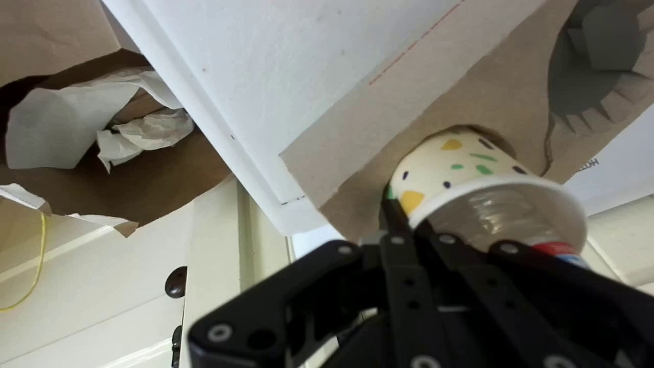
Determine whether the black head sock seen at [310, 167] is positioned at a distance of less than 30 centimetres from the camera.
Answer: Black head sock not found
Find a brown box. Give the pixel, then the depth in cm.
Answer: [357, 138], 18.4 centimetres
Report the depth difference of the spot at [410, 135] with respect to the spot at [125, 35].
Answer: -17.6 centimetres
